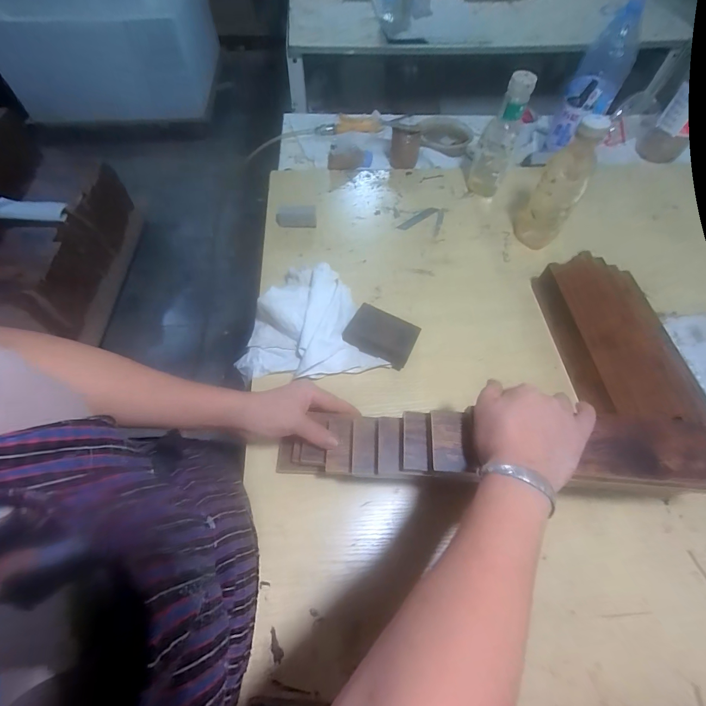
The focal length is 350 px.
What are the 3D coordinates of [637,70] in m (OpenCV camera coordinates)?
(1.016, -1.010, 1.260)

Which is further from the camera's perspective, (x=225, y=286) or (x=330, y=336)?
(x=225, y=286)

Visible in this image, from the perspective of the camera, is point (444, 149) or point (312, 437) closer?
point (312, 437)

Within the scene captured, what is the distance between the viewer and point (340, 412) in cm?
43.8

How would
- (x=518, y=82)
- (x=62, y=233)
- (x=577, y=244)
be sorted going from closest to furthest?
(x=518, y=82), (x=577, y=244), (x=62, y=233)

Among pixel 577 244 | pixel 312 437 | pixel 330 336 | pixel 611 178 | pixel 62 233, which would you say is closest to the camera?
pixel 312 437

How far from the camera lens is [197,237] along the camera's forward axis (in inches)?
73.32

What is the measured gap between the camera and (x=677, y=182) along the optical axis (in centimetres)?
78.8

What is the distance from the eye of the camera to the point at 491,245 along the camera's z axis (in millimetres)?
654

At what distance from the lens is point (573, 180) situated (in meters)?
0.538

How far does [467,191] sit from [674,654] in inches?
29.55

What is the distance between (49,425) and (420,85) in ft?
5.238

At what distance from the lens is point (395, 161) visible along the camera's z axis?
767mm

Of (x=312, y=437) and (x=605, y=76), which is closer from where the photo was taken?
(x=312, y=437)

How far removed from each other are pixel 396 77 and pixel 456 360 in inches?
47.75

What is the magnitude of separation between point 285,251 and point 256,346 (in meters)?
0.218

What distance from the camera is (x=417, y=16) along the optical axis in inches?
43.48

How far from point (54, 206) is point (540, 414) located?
188.6 cm

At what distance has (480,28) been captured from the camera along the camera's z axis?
3.825 feet

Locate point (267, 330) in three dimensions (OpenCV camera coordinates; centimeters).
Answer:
(-13.1, -3.4, 53.8)

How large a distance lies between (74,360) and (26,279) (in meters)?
1.488

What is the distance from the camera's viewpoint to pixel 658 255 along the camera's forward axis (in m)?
0.664

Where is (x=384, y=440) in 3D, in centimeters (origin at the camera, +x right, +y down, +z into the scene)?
(3.4, 9.5, 38.2)
